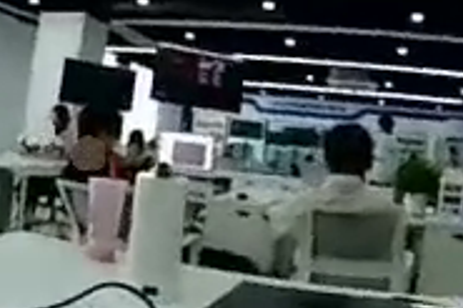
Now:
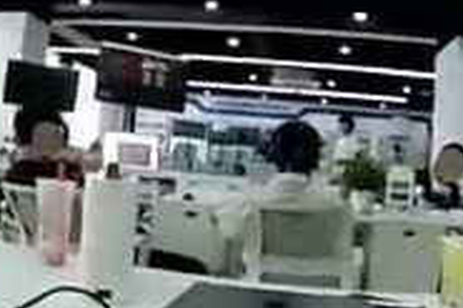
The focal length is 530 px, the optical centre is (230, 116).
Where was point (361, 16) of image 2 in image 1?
[418, 17]
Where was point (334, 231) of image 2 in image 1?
[385, 233]
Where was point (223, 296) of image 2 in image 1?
[267, 296]
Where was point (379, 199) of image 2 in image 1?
[432, 202]
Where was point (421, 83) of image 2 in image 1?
out of view
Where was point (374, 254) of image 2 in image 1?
[424, 257]
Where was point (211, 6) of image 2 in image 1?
[268, 6]
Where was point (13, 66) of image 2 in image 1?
[69, 65]
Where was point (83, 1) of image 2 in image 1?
[141, 1]
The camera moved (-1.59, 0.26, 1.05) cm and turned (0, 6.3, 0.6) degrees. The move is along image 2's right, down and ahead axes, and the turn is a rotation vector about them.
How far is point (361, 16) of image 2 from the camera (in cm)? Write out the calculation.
Match in image 1: (418, 17)
Lens distortion: too large to triangulate
Depth ≈ 554.8 cm
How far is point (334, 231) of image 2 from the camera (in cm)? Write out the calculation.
Match in image 1: (385, 233)
Lens distortion: too large to triangulate
Depth ≈ 224.7 cm
